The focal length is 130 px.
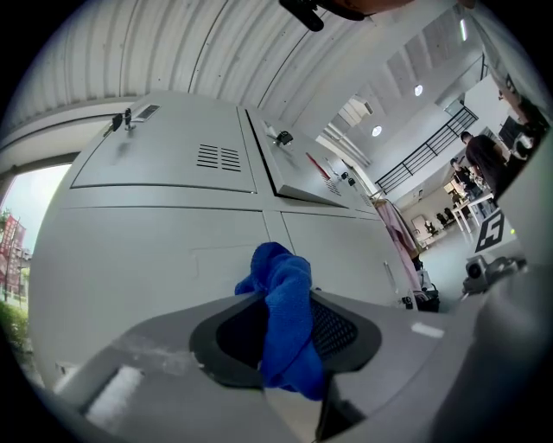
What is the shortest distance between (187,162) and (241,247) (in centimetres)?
14.2

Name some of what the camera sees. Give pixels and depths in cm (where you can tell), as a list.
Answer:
- cloth [282, 298]: 8.5 cm
- door [147, 260]

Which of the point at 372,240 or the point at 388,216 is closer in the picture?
the point at 372,240

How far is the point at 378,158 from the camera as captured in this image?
4308 mm

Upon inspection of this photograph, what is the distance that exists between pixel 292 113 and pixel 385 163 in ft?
16.676

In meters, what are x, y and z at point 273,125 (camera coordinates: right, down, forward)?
(-0.018, -0.311, 0.348)

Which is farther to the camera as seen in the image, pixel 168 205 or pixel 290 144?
pixel 290 144

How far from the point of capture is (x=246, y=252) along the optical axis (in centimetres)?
13.5

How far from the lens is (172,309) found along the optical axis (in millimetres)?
75

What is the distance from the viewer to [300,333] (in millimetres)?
80

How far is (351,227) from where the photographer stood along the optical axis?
0.294 meters

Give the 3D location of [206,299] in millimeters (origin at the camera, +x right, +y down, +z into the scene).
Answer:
(-62, 64, 93)

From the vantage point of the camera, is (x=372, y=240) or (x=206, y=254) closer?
(x=206, y=254)

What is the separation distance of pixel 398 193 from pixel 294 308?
255.18 inches

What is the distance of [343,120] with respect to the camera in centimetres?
314.9

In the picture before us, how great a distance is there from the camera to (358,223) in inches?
12.99

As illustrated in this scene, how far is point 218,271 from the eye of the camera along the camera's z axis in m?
0.111

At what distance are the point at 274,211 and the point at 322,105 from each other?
167.7 cm
